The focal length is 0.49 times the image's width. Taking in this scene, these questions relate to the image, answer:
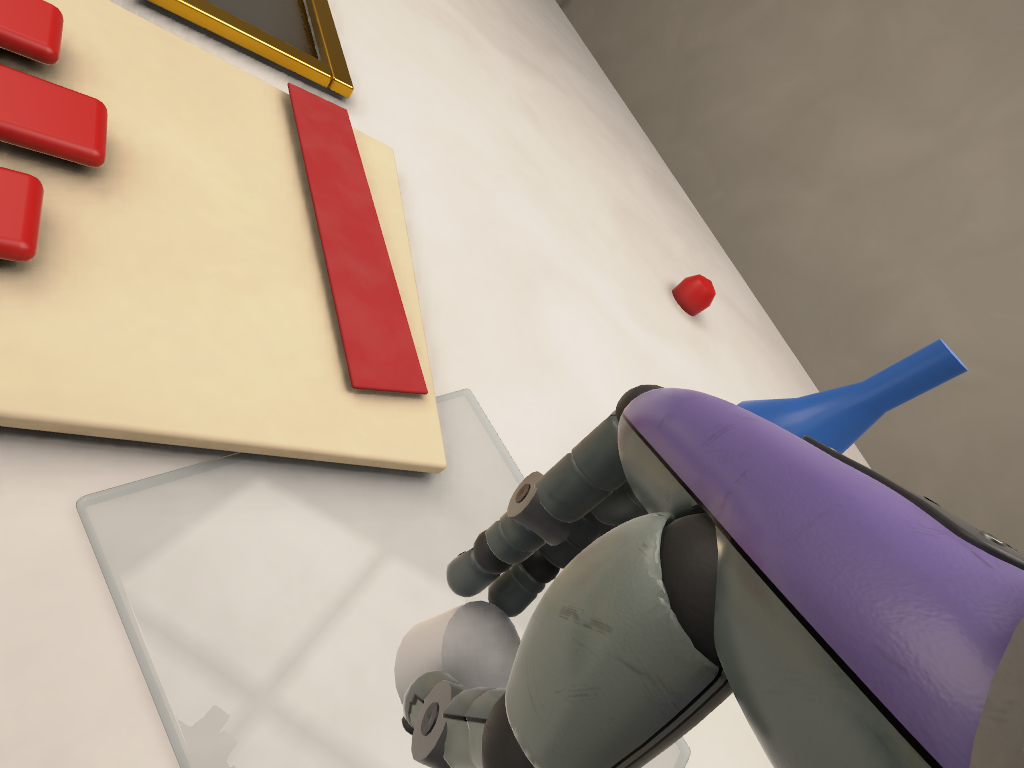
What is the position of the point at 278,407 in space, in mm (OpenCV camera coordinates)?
(-162, 16, 364)

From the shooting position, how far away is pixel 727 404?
4.17 inches

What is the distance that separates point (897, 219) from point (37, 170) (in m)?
2.594

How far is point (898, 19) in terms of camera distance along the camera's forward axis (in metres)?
2.146

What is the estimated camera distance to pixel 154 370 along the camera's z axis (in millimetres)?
325

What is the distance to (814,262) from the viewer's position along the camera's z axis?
2.299 metres

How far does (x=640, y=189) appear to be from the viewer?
1.459 metres

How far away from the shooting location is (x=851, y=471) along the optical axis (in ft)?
0.251

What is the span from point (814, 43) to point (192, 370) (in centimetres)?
300.0

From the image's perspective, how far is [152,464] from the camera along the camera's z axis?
0.318m

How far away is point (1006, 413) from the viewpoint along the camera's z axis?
181.2cm

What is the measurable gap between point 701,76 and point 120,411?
322.0 cm

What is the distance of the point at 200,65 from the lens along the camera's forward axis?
525 millimetres

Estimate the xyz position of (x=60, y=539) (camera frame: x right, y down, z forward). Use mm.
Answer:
(-234, 81, 272)

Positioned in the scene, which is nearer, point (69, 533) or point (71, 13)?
point (69, 533)

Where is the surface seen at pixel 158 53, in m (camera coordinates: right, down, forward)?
(-0.334, -0.313, 0.496)

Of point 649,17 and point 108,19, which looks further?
point 649,17

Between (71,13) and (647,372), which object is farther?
(647,372)

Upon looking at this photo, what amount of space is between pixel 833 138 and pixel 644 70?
1247mm

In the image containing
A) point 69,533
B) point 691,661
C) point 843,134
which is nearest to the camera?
point 691,661

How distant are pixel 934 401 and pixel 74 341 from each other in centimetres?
246.9

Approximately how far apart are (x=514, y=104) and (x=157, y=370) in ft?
3.479

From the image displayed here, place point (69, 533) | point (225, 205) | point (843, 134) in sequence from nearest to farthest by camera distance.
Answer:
point (69, 533) → point (225, 205) → point (843, 134)
